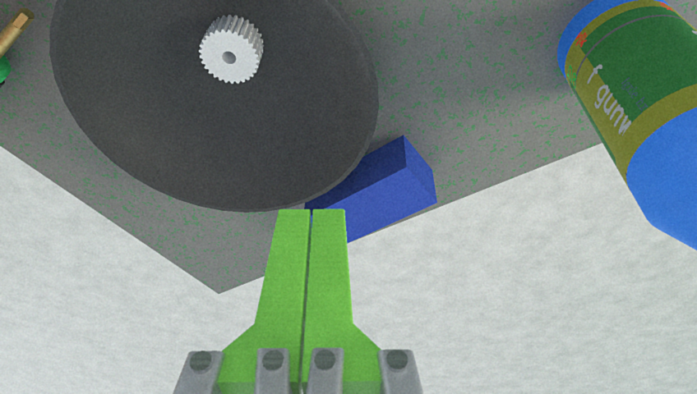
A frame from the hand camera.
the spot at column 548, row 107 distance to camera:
30.0 centimeters
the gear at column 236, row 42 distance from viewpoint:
24.9 centimeters
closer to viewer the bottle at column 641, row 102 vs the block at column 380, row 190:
the bottle
